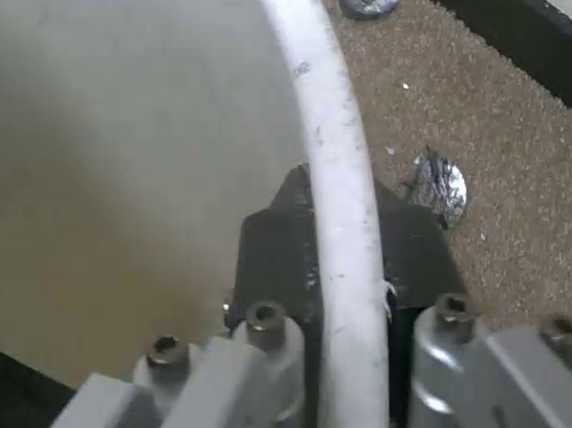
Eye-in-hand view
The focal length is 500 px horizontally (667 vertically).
Out of the spot at (116, 26) and the spot at (534, 188), closest to the camera is the spot at (116, 26).
The spot at (434, 328) lies at roughly 0.09 metres from the camera.
The estimated depth of the spot at (486, 218) from the camera is 0.37 metres.
Between the spot at (569, 114) and the spot at (285, 265), the one more in the foreground is the spot at (285, 265).
The camera is separated from the spot at (359, 347) by 0.10 metres.
